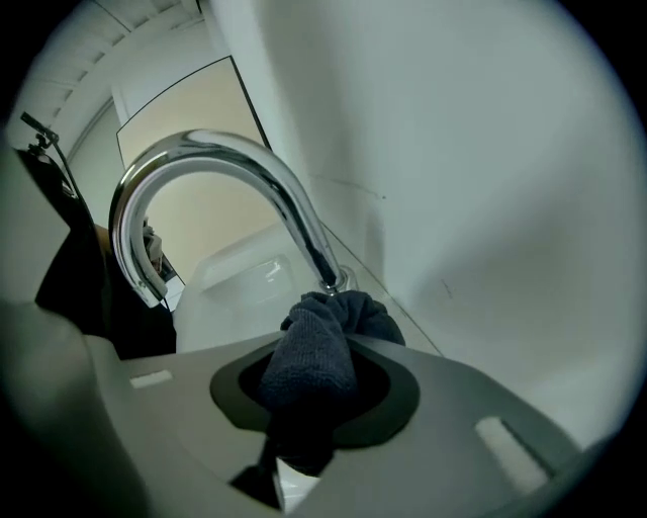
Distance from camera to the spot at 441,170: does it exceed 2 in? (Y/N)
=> Y
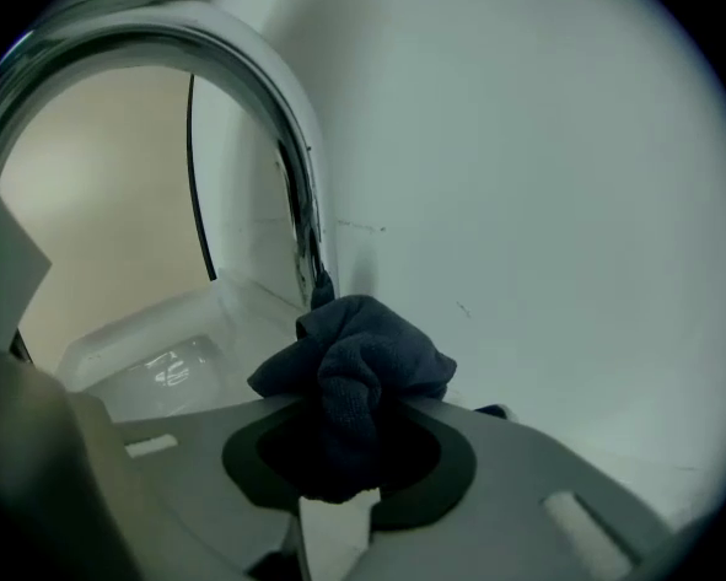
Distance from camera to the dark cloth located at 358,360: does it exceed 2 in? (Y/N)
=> Y
